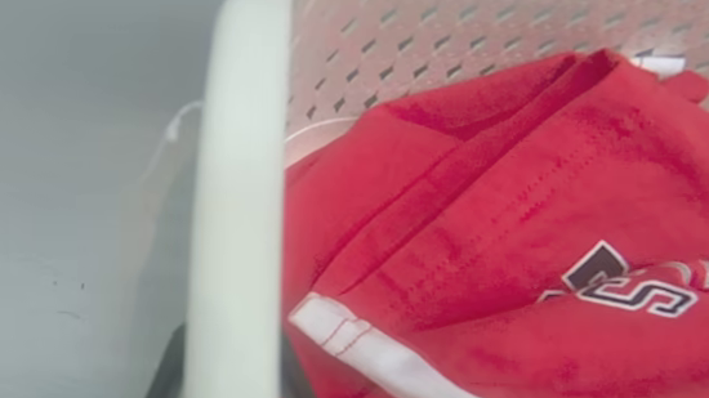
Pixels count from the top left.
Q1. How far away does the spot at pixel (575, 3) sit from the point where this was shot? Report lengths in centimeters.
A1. 20.8 centimeters

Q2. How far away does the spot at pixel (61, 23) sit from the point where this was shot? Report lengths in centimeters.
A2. 22.3 centimeters

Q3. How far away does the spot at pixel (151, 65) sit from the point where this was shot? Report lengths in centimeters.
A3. 23.0 centimeters

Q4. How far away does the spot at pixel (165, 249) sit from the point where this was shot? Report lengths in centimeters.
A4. 21.9 centimeters

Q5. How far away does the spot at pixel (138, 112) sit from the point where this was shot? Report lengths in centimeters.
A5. 22.5 centimeters

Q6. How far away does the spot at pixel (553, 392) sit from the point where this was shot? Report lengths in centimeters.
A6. 17.5 centimeters

